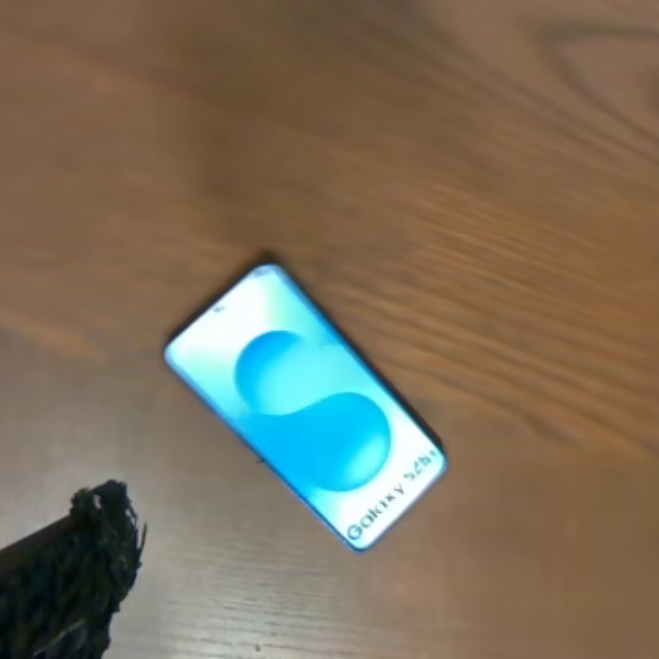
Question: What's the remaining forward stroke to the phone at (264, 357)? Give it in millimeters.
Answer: 212 millimeters

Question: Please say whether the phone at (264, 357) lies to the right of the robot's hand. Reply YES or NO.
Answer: NO

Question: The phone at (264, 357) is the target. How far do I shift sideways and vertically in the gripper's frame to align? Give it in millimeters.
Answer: 76 millimeters to the left, 82 millimeters down

